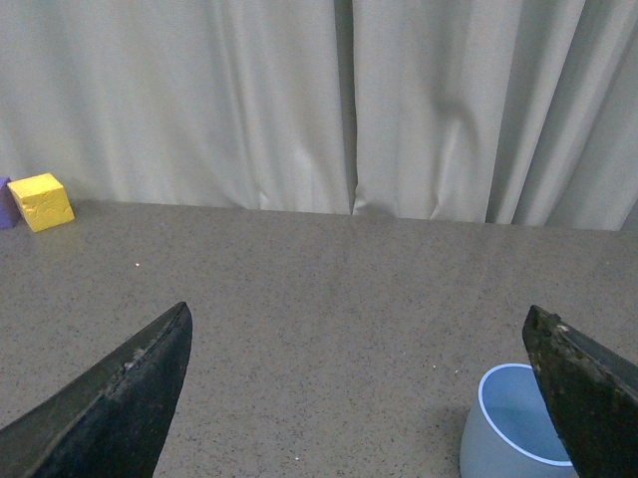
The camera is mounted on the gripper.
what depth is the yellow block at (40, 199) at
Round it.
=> ~58 centimetres.
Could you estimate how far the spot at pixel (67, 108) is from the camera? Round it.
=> ~59 centimetres.
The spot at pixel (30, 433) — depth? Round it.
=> ~6 centimetres.
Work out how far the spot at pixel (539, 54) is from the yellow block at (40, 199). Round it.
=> ~75 centimetres.
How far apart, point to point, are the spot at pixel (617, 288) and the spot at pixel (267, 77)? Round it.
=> ~59 centimetres.
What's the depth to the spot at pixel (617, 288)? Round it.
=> ~57 centimetres.
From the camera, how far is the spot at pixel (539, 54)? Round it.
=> ~55 centimetres.
